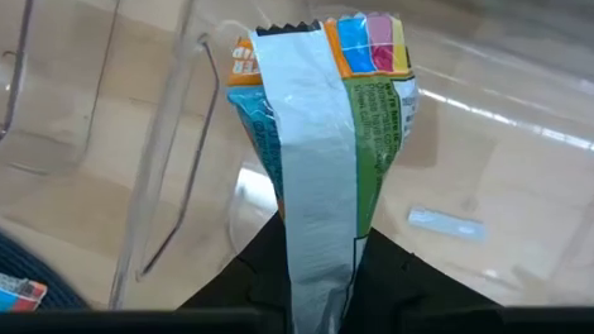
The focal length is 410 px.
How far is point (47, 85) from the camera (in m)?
0.219
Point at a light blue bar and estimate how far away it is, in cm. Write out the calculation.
Pixel: (425, 219)
Opposite edges: (410, 215), (485, 233)
Apparent size = sqrt((485 - 410)^2 + (233 - 215)^2) = 77 px
Real size: about 3.8 cm
Distance from the camera = focal length * real size / apparent size = 410 * 3.8 / 77 = 20.2 cm
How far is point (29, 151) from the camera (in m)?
0.227
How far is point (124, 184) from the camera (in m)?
0.225
